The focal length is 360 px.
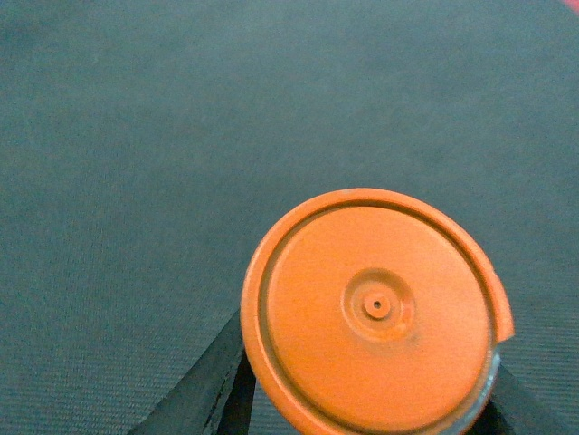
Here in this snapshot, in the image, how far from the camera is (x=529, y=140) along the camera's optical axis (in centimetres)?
35.8

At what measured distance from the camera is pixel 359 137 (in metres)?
0.359

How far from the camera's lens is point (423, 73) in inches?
17.97

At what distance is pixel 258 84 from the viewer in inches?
17.13

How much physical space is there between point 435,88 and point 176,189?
0.322 m

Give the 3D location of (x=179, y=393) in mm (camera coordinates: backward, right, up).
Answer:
(-65, -21, -30)

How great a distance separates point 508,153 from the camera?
34.3 cm

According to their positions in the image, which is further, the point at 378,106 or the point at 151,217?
the point at 378,106

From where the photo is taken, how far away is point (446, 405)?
0.062 metres

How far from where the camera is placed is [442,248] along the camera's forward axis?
0.070m

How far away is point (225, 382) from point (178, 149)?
0.310m

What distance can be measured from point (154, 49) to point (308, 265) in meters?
0.540

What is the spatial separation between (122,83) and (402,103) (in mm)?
330

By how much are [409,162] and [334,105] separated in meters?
0.119

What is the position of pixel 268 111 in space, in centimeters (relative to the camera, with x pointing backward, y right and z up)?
(-39.3, -3.0, 12.3)

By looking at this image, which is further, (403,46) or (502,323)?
(403,46)

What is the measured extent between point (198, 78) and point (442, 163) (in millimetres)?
304

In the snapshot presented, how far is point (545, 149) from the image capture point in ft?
1.142

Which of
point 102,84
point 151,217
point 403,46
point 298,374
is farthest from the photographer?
point 403,46

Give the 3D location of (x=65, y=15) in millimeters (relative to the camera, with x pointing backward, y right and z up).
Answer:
(-593, -377, 343)

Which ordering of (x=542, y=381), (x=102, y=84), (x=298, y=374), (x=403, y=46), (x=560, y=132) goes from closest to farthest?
(x=298, y=374) < (x=542, y=381) < (x=560, y=132) < (x=102, y=84) < (x=403, y=46)

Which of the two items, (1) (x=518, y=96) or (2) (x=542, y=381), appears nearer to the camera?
(2) (x=542, y=381)

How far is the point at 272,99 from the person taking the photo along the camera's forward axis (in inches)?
16.16
